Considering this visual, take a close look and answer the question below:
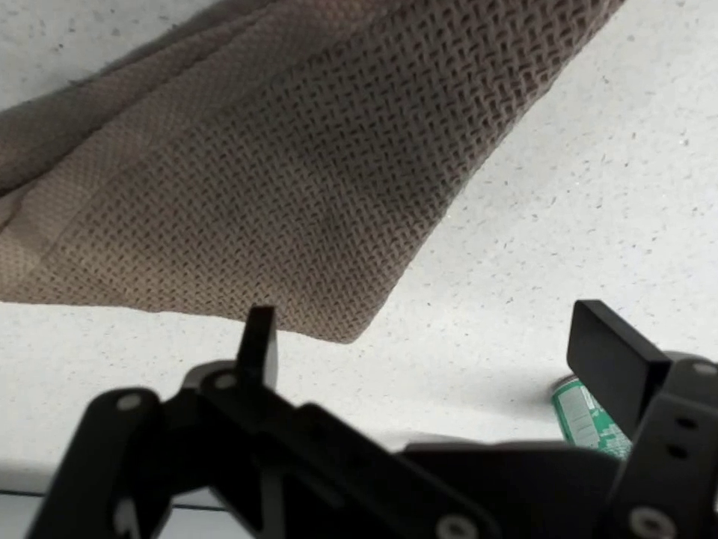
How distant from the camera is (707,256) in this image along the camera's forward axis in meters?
0.302

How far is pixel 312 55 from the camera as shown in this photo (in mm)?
175

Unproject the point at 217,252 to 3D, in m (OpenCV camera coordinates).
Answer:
(-0.060, -0.007, 0.226)

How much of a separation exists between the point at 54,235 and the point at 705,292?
0.341 meters

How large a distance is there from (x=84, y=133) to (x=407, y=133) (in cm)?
12.1

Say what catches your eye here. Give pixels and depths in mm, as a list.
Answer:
- counter (623, 195): 259 mm

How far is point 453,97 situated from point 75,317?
24.1cm

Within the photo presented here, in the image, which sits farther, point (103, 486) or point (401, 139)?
point (401, 139)

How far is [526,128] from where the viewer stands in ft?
0.736

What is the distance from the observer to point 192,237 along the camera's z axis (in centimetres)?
22.1

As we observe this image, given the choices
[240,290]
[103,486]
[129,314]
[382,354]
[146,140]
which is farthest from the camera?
[382,354]

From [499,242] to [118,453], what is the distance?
0.732 feet

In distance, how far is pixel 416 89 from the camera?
6.76 inches

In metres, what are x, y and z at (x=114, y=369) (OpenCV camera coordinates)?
(-0.159, 0.065, 0.344)

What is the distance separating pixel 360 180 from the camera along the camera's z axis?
19.9 cm

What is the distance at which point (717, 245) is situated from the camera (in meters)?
0.294

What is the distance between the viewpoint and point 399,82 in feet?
0.565

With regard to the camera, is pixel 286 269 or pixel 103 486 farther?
pixel 286 269
